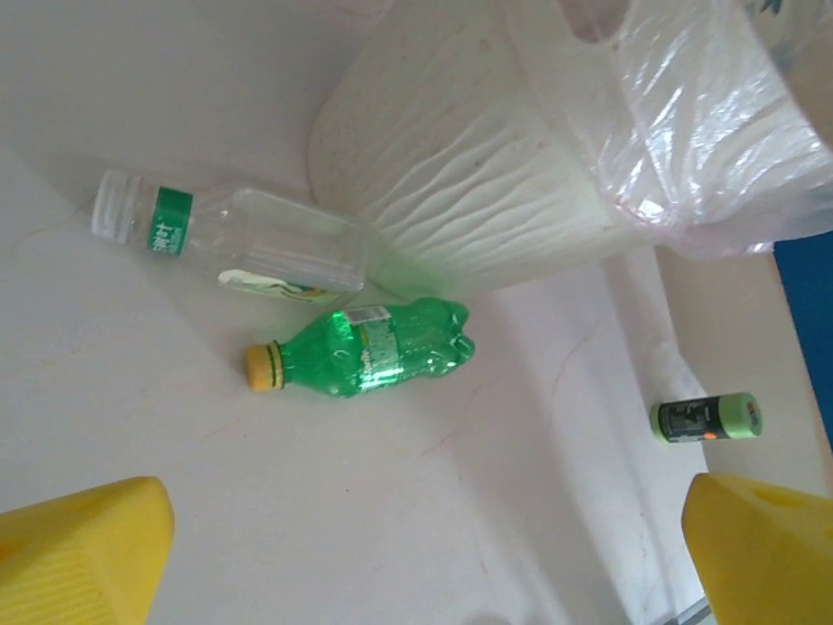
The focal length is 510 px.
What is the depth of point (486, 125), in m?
0.264
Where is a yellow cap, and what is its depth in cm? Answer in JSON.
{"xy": [264, 370], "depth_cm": 31.8}
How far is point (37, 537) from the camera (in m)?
0.070
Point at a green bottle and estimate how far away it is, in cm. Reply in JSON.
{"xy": [352, 352], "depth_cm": 33.1}
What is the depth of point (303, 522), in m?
0.337
